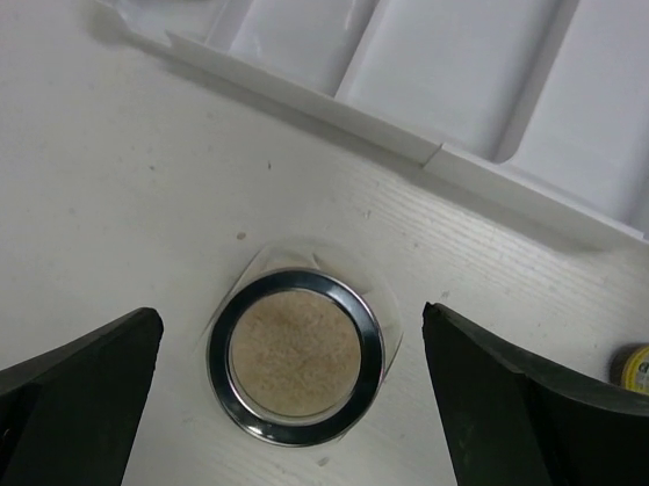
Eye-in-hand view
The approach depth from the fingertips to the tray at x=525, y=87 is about 182mm.
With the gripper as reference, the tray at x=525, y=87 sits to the right.
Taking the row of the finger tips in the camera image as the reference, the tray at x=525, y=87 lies above it.
